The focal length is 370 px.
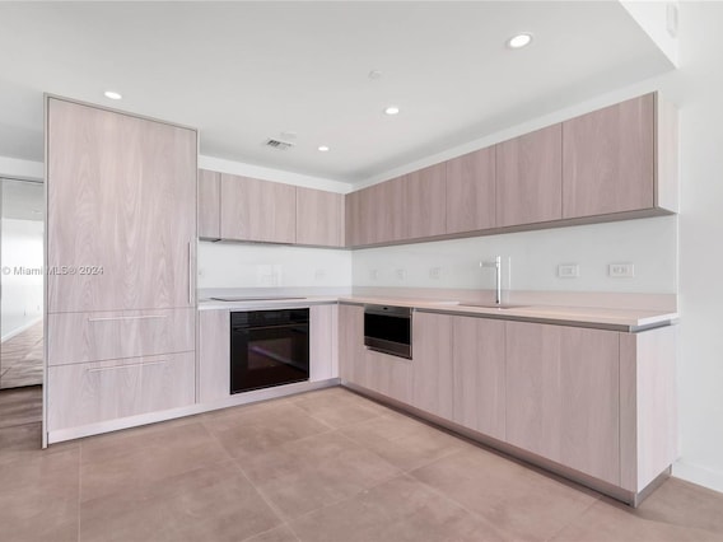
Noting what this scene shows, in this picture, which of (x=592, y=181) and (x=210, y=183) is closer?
(x=592, y=181)

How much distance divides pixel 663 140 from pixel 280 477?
9.08ft

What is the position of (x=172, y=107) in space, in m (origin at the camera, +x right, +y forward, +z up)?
(-1.35, 2.56, 1.17)

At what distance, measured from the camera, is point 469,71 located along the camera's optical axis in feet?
7.09

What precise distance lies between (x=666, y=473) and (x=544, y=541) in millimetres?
1102

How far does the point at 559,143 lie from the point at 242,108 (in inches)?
83.9

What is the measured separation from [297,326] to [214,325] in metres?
0.76

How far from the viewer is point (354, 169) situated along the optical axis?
416cm

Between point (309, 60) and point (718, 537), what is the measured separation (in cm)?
295

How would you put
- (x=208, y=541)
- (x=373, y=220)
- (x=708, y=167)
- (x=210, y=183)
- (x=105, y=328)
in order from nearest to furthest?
(x=208, y=541)
(x=708, y=167)
(x=105, y=328)
(x=210, y=183)
(x=373, y=220)

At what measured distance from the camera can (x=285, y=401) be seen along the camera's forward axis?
3.32m

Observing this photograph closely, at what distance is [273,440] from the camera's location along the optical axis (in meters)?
2.50

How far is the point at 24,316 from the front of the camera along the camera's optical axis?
3693mm

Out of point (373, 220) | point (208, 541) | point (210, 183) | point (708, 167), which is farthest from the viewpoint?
point (373, 220)

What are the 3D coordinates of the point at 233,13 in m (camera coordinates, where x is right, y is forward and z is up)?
(-0.58, 1.64, 1.17)

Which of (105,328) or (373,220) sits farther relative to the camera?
(373,220)

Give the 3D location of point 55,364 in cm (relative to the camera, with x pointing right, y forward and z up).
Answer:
(-203, 235, -62)

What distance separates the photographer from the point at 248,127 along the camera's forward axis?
2935mm

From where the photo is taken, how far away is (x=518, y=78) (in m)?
2.23

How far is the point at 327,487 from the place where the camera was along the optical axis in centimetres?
195

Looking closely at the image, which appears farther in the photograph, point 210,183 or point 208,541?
point 210,183

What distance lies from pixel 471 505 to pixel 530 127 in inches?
101

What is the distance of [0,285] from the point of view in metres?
3.59
